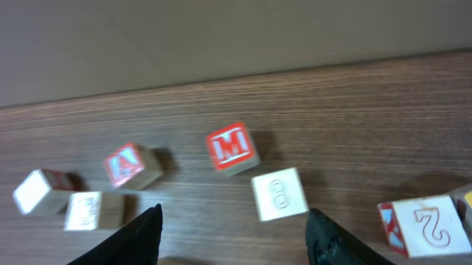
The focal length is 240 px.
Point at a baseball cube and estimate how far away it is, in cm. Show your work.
Pixel: (41, 194)
Endpoints: (26, 178), (61, 209)
Apparent span = √((61 - 26)² + (209 - 178)²) = 47 px
Actual span ≈ 4.2 cm
Depth = focal length × actual span / apparent span = 240 × 4.2 / 47 = 21.4 cm
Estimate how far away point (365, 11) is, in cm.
14.8
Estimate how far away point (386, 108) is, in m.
0.189
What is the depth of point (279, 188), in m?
0.159
